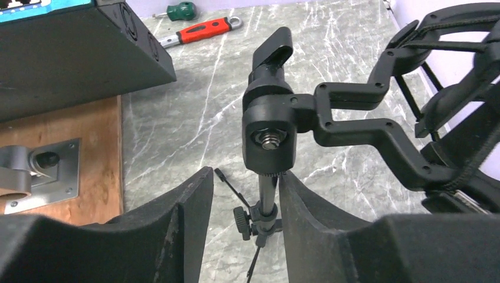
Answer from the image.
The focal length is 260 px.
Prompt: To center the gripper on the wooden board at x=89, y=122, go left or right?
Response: left

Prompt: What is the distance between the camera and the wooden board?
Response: roughly 42.4 cm

